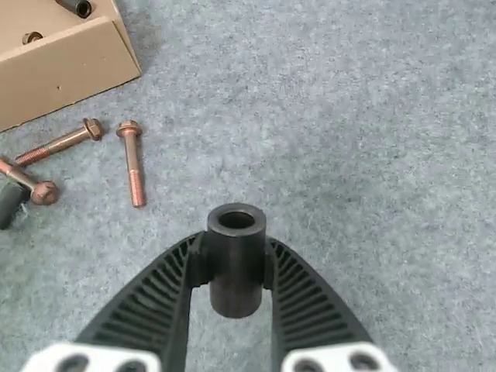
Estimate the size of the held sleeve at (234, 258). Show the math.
Real size ≈ 4.3 cm
Edge pixels: (233, 318), (235, 203)
Apparent size = sqrt((235 - 233)^2 + (318 - 203)^2) = 115 px
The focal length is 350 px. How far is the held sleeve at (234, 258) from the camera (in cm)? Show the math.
Distance from the camera = focal length * real size / apparent size = 350 * 4.3 / 115 = 13.1 cm
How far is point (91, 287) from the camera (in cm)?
25.8
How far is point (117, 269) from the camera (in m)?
0.26
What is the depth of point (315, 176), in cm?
28.3
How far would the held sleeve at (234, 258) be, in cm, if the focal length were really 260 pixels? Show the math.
Distance from the camera = focal length * real size / apparent size = 260 * 4.3 / 115 = 9.7 cm
